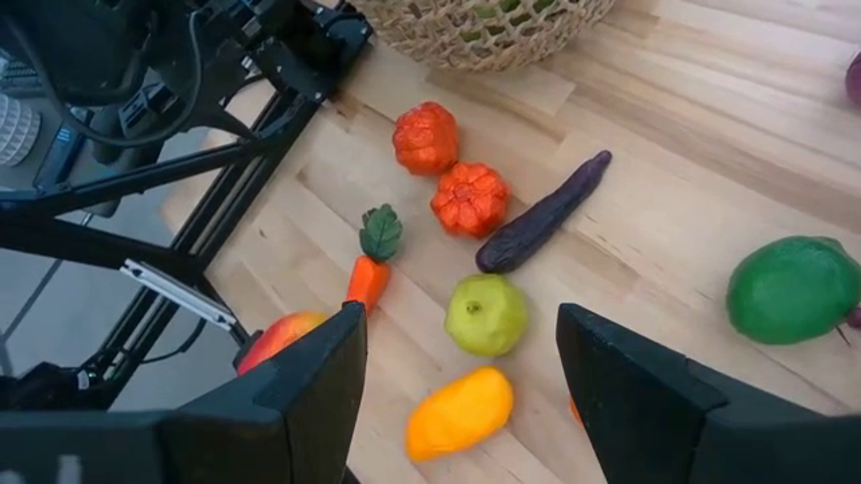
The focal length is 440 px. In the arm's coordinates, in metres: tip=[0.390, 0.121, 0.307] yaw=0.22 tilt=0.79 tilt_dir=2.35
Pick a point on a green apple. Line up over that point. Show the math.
Green apple: pixel (486, 317)
Going straight down, the gripper lands at: (610, 359)
Error right in the picture ≈ -0.091 m
Error up in the picture ≈ 0.035 m
Picture right, in the arm's axes = (cos(yaw), sin(yaw)) = (cos(0.22), sin(0.22)) = (0.976, 0.218)
Picture up, in the arm's axes = (-sin(yaw), cos(yaw)) = (-0.218, 0.976)
Move = error right · picture right + error up · picture up = -0.091 · (0.976, 0.218) + 0.035 · (-0.218, 0.976) = (-0.096, 0.014) m
New position = tip + move = (0.390, 0.121) + (-0.096, 0.014) = (0.294, 0.135) m
Length of the move = √((-0.096)² + 0.014²) = 0.097 m
Lined up to begin with (within 0.02 m)? 0.097 ≥ 0.02, so no
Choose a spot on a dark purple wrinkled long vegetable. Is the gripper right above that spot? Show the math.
Dark purple wrinkled long vegetable: pixel (518, 239)
Going straight down, the gripper lands at: (610, 359)
Error right in the picture ≈ -0.068 m
Error up in the picture ≈ 0.110 m
Picture right, in the arm's axes = (cos(yaw), sin(yaw)) = (cos(0.22), sin(0.22)) = (0.976, 0.218)
Picture up, in the arm's axes = (-sin(yaw), cos(yaw)) = (-0.218, 0.976)
Move = error right · picture right + error up · picture up = -0.068 · (0.976, 0.218) + 0.110 · (-0.218, 0.976) = (-0.090, 0.093) m
New position = tip + move = (0.390, 0.121) + (-0.090, 0.093) = (0.300, 0.214) m
Length of the move = √((-0.090)² + 0.093²) = 0.129 m
Lined up (within 0.02 m)? 0.129 ≥ 0.02, so no
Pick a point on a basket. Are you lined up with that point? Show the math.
Basket: pixel (455, 34)
Going straight down, the gripper lands at: (610, 359)
Error right in the picture ≈ -0.086 m
Error up in the picture ≈ 0.280 m
Picture right, in the arm's axes = (cos(yaw), sin(yaw)) = (cos(0.22), sin(0.22)) = (0.976, 0.218)
Picture up, in the arm's axes = (-sin(yaw), cos(yaw)) = (-0.218, 0.976)
Move = error right · picture right + error up · picture up = -0.086 · (0.976, 0.218) + 0.280 · (-0.218, 0.976) = (-0.145, 0.255) m
New position = tip + move = (0.390, 0.121) + (-0.145, 0.255) = (0.245, 0.376) m
Length of the move = √((-0.145)² + 0.255²) = 0.293 m
Lined up (within 0.02 m)? 0.293 ≥ 0.02, so no
